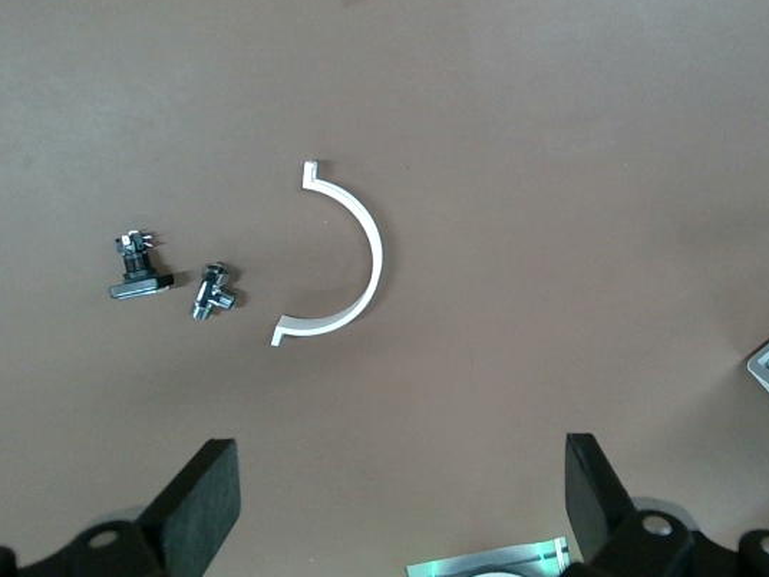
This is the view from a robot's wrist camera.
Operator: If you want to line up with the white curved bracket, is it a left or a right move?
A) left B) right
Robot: A
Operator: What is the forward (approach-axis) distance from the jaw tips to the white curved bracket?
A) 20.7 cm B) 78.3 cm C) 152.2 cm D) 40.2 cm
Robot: D
